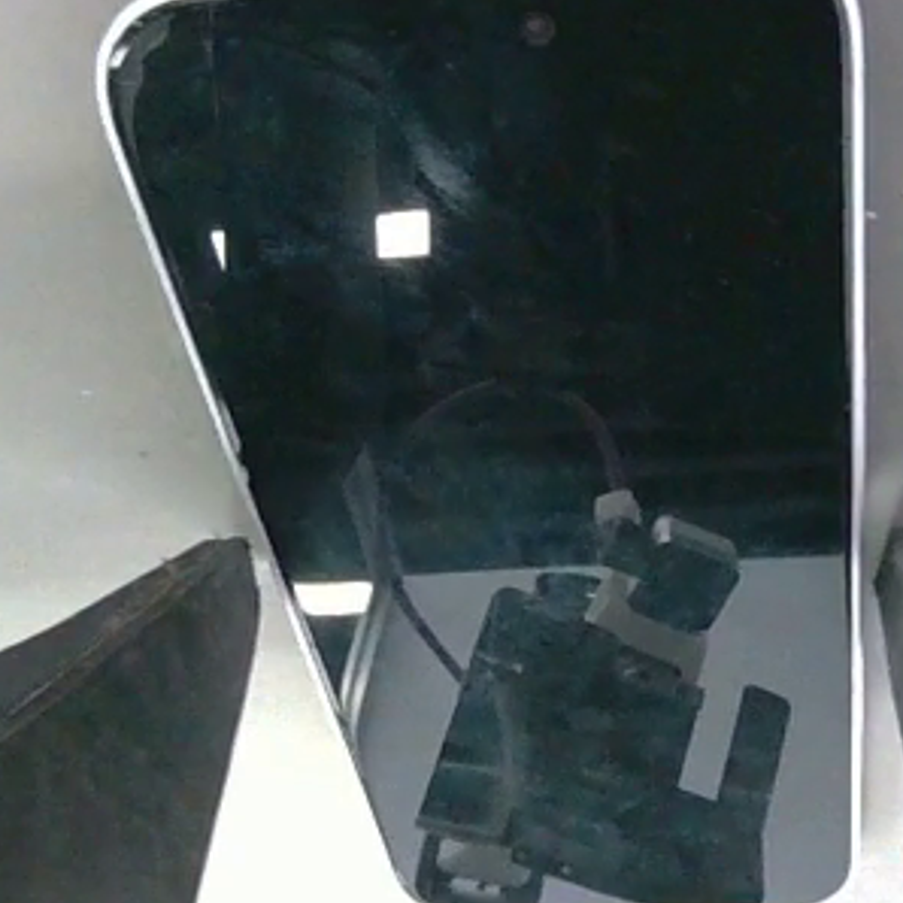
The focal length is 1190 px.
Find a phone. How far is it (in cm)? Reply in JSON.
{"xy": [498, 204], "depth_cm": 11.6}
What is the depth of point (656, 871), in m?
0.176
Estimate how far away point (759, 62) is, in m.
0.107
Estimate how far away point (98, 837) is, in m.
0.099
